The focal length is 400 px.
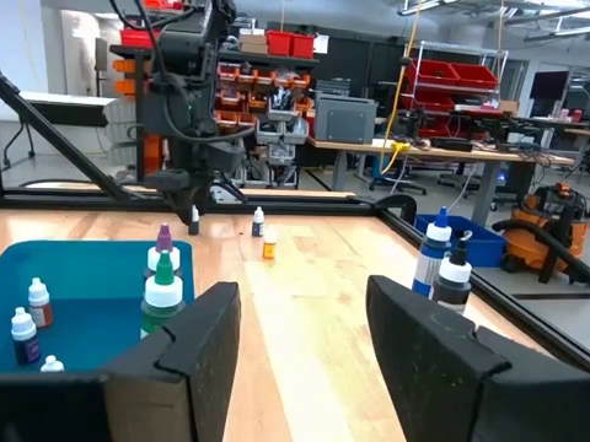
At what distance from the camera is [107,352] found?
35.1 centimetres

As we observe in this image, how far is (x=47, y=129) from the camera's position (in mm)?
637

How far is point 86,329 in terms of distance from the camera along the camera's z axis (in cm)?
37.9

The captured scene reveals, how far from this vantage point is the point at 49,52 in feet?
12.689

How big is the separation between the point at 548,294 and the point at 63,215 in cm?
272.0

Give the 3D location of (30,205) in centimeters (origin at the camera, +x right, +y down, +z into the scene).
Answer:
(-47.2, -2.8, 67.0)

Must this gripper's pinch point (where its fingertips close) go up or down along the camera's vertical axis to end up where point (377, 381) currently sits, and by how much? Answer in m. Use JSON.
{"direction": "down", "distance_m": 0.125}

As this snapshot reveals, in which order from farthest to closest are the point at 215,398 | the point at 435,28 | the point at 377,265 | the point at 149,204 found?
the point at 435,28 → the point at 149,204 → the point at 377,265 → the point at 215,398

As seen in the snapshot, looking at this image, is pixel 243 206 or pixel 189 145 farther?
pixel 243 206

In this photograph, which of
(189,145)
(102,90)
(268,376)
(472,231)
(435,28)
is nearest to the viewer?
(268,376)

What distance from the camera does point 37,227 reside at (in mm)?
600

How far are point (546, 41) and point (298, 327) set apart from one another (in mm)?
5639

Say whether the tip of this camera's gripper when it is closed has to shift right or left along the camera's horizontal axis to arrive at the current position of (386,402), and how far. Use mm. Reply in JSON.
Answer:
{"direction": "right", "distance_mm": 74}

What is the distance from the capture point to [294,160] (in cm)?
239.4

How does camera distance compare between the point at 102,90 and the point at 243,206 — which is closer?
the point at 243,206

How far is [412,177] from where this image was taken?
426.5 cm

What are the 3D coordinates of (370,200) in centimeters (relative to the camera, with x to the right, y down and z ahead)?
(15.7, -4.3, 85.6)

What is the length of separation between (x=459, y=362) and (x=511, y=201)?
4.157m

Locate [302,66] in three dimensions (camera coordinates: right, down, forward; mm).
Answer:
(38, -831, 2151)

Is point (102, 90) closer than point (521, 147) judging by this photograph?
No

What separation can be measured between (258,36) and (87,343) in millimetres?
2039

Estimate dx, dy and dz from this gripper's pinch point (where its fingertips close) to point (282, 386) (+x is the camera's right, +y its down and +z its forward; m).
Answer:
(-0.014, 0.124, 0.233)

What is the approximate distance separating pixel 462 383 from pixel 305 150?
2.439m

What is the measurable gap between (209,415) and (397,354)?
0.137 feet

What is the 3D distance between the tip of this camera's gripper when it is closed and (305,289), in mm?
409

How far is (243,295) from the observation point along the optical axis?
0.479 meters

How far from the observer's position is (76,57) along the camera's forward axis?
3.994 meters
